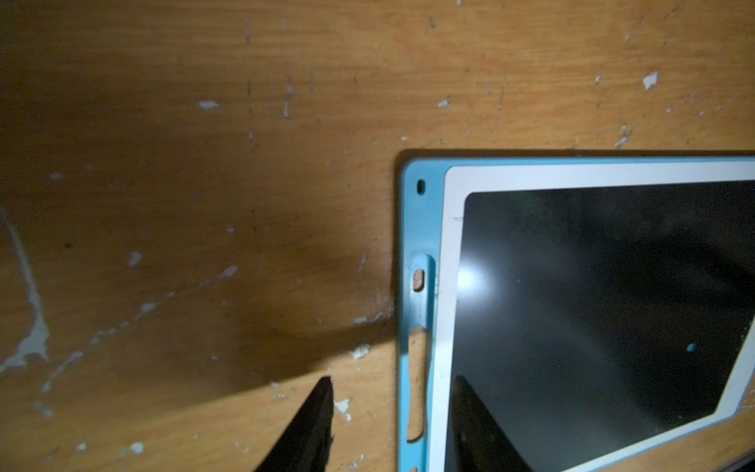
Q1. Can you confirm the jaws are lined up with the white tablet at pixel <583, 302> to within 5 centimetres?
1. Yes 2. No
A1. 2

